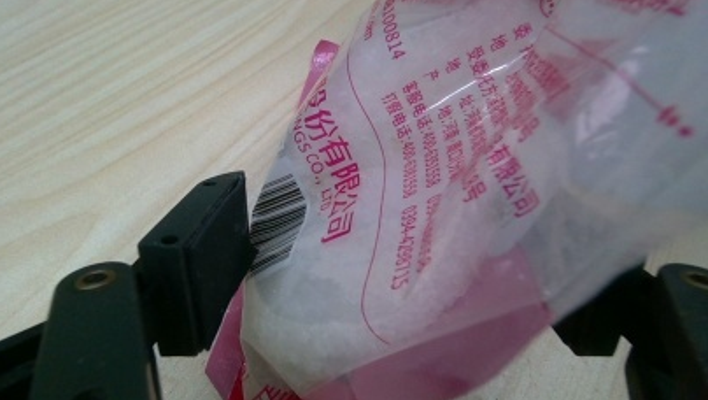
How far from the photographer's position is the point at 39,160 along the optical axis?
5.25 inches

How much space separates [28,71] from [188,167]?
0.09 m

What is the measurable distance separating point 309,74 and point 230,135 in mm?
46

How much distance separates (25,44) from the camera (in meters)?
0.16

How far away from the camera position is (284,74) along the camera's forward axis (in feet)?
0.56

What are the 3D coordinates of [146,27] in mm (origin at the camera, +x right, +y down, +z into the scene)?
(-97, -81, 176)

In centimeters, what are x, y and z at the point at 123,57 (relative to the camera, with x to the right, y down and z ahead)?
(-10.1, -6.3, 16.4)

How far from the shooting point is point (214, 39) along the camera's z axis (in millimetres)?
177

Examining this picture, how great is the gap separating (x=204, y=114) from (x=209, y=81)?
0.75 inches

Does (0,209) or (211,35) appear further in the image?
(211,35)

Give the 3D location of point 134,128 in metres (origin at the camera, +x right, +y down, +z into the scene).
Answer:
(-0.085, -0.027, 0.145)

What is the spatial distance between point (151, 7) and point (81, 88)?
0.06 meters

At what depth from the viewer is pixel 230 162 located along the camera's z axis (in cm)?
14.3

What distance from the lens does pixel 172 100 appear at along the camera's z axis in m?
0.15

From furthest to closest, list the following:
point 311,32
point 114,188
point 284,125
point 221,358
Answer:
point 311,32, point 284,125, point 114,188, point 221,358

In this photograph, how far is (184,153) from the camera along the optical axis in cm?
14.2

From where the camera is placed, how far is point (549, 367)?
0.12 m

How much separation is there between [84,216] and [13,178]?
3.1 cm

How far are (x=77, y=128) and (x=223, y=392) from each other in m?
0.11

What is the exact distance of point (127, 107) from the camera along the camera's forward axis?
15.0cm

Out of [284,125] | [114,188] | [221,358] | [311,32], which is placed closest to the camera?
[221,358]

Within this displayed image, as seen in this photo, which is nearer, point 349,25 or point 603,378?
point 603,378

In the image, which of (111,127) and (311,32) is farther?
(311,32)
